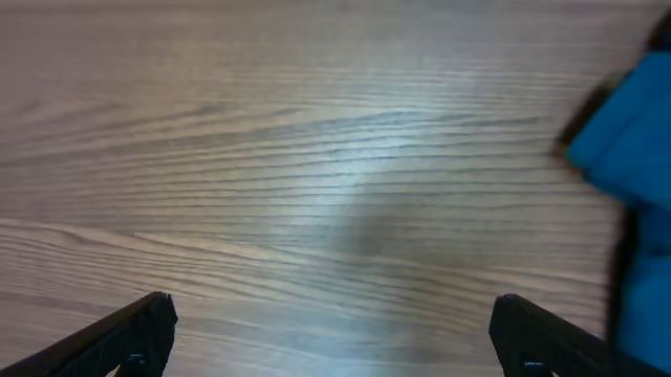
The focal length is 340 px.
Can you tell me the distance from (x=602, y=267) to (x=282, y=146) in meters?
0.269

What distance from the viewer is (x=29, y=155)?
1.083ft

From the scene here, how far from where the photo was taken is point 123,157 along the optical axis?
31.5 cm

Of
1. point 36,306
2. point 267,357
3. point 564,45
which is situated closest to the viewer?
point 564,45

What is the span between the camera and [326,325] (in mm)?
289

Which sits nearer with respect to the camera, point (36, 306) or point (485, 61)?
point (485, 61)

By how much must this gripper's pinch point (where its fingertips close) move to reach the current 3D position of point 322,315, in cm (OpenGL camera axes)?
(-0.8, -7.5, -19.5)

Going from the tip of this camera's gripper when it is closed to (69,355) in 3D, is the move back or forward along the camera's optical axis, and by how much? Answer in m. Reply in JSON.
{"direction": "back", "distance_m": 0.035}

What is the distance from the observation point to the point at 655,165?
0.654 feet

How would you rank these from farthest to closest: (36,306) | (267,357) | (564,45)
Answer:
(36,306)
(267,357)
(564,45)

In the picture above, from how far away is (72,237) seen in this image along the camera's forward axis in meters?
0.325

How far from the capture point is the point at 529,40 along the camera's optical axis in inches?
10.25

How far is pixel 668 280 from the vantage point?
21.1 centimetres

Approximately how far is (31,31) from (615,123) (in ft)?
1.618

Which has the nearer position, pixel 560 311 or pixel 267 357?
pixel 560 311

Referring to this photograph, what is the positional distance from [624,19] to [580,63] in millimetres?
42

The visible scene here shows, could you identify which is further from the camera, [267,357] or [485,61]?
[267,357]

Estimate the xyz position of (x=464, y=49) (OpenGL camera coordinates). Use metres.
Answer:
(0.105, 0.109, -0.268)

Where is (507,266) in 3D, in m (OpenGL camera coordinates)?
(0.138, -0.063, -0.267)

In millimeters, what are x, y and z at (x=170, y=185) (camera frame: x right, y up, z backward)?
(-147, 1, -308)

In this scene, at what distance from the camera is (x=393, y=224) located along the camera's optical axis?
0.916ft

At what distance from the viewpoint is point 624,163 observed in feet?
0.682

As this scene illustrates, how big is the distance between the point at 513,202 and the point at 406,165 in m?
0.087

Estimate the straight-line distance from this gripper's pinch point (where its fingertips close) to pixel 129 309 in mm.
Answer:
50

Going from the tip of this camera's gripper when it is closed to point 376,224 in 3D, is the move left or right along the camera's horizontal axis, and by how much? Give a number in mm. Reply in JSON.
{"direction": "right", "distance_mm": 37}

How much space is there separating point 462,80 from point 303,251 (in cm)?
19.1

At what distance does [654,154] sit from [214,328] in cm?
34.7
